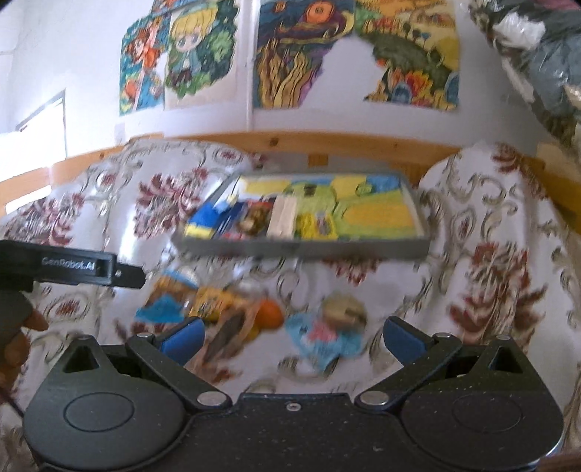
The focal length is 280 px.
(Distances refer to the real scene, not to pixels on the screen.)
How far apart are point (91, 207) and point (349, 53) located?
0.67m

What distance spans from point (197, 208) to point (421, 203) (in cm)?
40.0

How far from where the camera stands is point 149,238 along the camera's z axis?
421 mm

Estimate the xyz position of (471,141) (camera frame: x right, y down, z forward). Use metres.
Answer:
(0.445, -0.241, 0.551)

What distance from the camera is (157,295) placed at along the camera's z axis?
0.34 metres

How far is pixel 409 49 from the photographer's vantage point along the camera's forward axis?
51.3cm

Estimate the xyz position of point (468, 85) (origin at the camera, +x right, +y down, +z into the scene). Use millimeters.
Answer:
(430, -377, 501)

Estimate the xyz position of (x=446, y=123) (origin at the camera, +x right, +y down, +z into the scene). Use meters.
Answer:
(0.376, -0.280, 0.558)

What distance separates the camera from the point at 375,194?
0.50 m

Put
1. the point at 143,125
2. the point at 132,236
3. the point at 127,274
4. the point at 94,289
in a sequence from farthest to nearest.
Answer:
1. the point at 143,125
2. the point at 132,236
3. the point at 94,289
4. the point at 127,274

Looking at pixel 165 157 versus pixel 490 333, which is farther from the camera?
pixel 165 157

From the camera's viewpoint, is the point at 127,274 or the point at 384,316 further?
the point at 384,316

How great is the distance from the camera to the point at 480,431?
0.115 feet

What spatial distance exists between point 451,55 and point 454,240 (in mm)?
495

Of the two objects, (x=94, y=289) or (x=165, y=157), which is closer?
(x=94, y=289)

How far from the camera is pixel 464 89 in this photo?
50.9 cm

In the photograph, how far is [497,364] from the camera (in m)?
0.06

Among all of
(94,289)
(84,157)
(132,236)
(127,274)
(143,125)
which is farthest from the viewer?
(143,125)

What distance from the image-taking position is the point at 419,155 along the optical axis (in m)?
0.55

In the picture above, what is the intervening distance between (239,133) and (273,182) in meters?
0.18

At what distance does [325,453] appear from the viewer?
0.04 meters

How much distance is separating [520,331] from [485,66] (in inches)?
25.50

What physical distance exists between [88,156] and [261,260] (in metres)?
0.58
